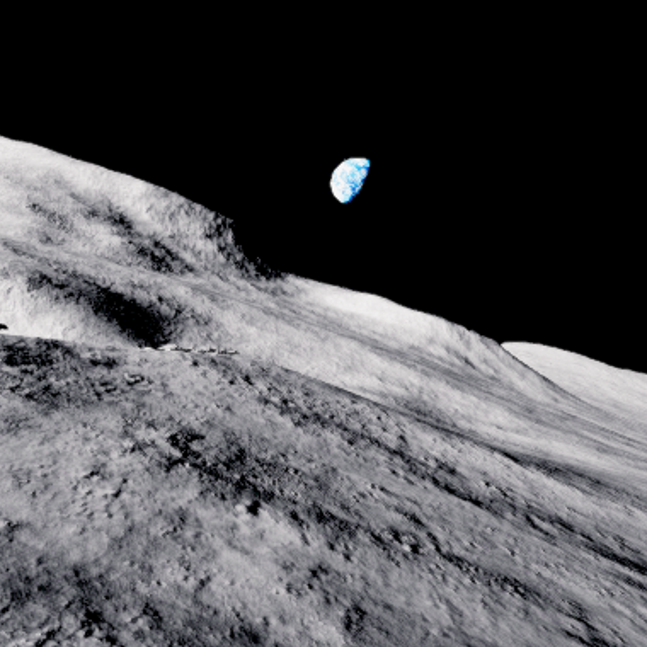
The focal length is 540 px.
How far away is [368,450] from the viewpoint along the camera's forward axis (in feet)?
112

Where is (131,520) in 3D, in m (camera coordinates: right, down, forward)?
(-5.08, 5.40, 14.82)

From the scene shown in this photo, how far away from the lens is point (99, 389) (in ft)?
99.8

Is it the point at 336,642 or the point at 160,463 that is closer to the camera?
the point at 336,642

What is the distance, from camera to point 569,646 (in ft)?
43.1

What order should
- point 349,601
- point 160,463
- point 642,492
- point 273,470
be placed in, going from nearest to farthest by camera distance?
point 349,601 < point 160,463 < point 273,470 < point 642,492

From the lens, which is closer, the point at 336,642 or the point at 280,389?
the point at 336,642

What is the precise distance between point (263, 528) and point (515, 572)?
30.7ft

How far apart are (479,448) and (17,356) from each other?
115 ft

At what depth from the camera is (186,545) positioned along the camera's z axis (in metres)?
14.1

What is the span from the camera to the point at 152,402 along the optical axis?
30707 millimetres

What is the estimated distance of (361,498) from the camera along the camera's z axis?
908 inches

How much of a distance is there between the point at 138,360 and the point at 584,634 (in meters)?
34.8

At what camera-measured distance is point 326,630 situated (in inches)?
437

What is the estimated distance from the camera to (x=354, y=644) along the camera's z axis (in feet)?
35.3

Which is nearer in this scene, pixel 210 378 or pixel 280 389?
pixel 210 378

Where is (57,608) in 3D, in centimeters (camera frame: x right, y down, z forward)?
(-482, 529, 1005)

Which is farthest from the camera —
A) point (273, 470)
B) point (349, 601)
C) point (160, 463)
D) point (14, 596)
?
point (273, 470)

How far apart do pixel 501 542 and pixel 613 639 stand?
24.6ft

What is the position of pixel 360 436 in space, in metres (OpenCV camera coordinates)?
(2.65, 8.12, 37.29)

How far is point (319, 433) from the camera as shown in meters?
34.8

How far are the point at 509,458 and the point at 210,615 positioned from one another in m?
40.8

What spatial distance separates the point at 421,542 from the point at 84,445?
12.8 metres
